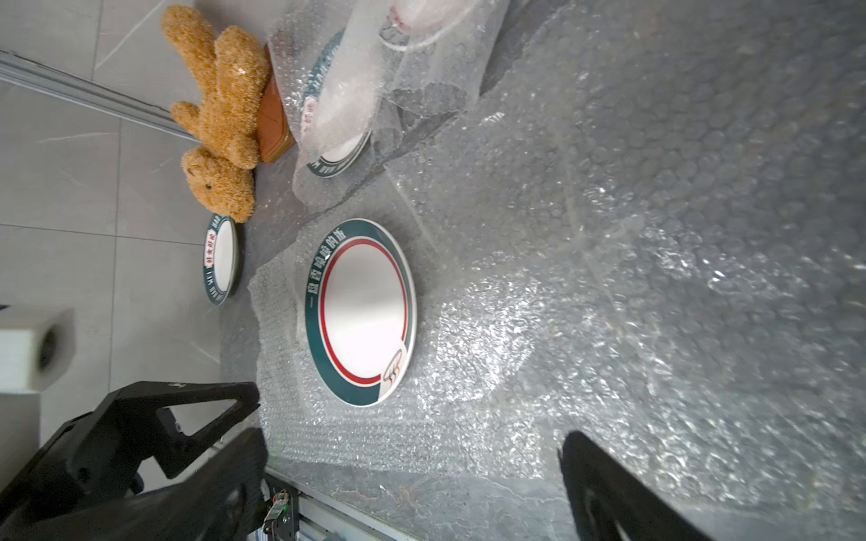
Query: My fingers vs the plate at (359, 307): how far apart, left to right? Use a full sentence.
Result: Centering the tool tip on the plate at (359, 307) calls for a sideways translation of 79 millimeters left.
Query: Should the jaws be shifted right to match up with the bubble wrap sheet at (627, 220)?
Result: yep
Query: What's the forward offset of the plate at (359, 307) from the fingertips along the tool axis? Use a full sentence.
Result: Along the tool axis, the plate at (359, 307) sits beyond the tool tip by 255 millimeters.
